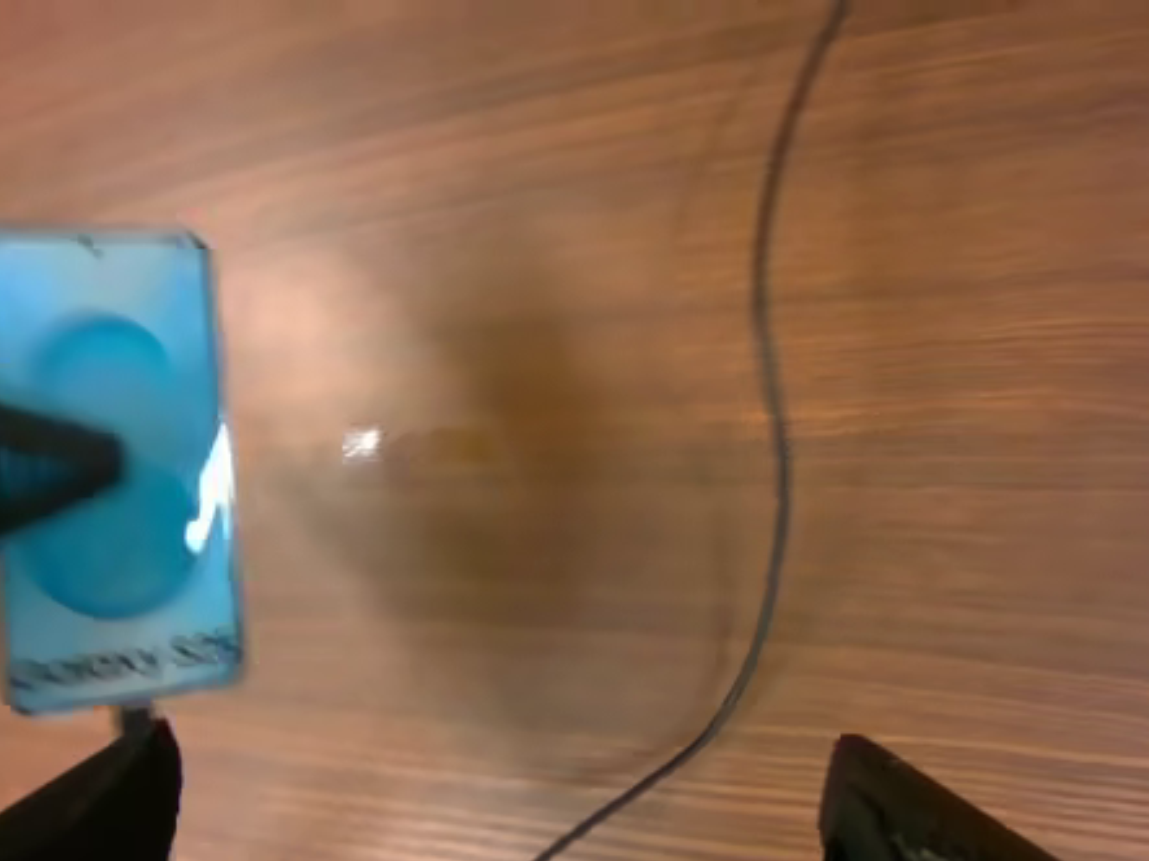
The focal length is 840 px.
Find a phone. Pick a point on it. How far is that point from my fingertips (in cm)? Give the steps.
Where the fingertips would meet: pixel (498, 774), depth ≈ 9.5 cm
Phone: pixel (89, 299), depth ≈ 25.5 cm
Forward = object depth - fingertip depth = 25.5 - 9.5 = 16.0 cm
Right of the fingertips ≈ -12.5 cm
Down from the fingertips ≈ -8.5 cm
Straight-line distance = √(forward² + right² + down²) = √(16.0² + (-12.5)² + (-8.5)²) = 22.0 cm
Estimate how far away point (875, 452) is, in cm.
32.3
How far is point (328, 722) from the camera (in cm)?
41.9
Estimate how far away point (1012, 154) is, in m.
0.303
